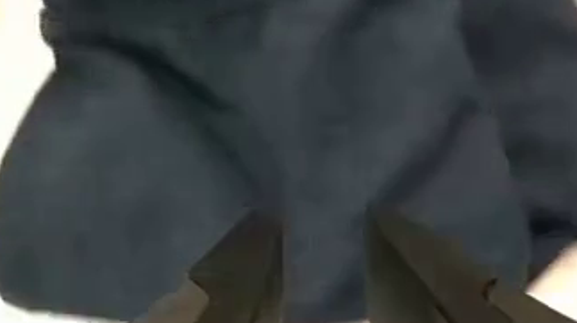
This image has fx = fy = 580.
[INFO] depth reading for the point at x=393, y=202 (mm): 207
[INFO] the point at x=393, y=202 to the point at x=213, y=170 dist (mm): 65
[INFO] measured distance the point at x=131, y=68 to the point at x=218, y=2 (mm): 40
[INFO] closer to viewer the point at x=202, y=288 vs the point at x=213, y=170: point at x=202, y=288
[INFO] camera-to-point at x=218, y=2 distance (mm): 207
